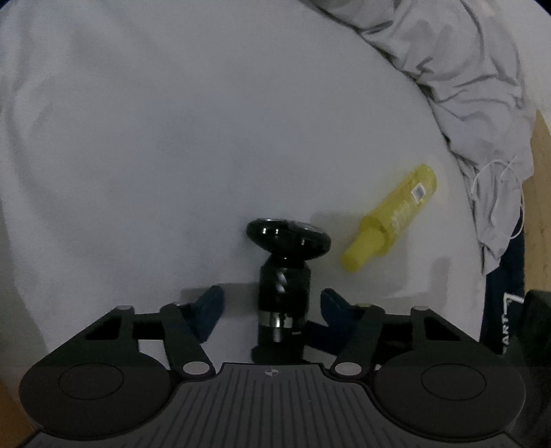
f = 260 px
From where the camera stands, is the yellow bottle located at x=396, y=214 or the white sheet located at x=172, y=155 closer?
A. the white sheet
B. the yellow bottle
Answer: A. the white sheet
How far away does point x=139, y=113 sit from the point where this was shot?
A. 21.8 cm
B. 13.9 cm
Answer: B. 13.9 cm
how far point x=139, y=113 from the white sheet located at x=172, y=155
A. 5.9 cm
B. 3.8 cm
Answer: B. 3.8 cm
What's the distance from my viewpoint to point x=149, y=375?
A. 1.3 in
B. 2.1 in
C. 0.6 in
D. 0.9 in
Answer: B. 2.1 in
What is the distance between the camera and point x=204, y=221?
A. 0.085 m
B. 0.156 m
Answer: B. 0.156 m
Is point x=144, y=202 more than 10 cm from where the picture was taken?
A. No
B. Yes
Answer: B. Yes
